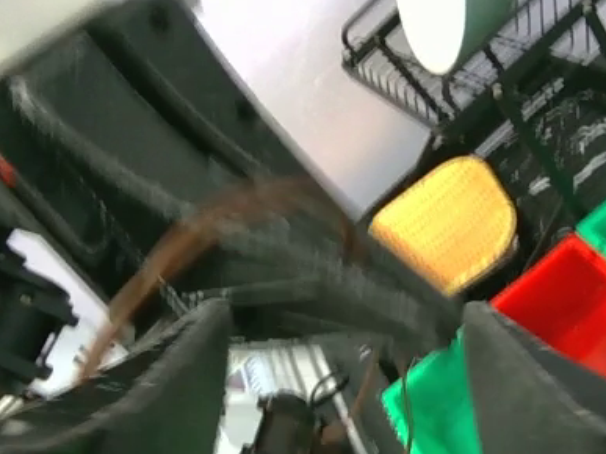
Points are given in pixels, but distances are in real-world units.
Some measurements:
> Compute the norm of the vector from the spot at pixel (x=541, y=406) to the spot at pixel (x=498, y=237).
579 mm.
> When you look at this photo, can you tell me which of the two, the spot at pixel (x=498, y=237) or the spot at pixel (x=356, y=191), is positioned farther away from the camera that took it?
The spot at pixel (x=356, y=191).
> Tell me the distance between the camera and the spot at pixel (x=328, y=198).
168 mm.
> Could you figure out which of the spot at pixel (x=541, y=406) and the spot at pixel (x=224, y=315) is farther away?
The spot at pixel (x=224, y=315).
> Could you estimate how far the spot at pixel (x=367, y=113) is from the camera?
803 mm.
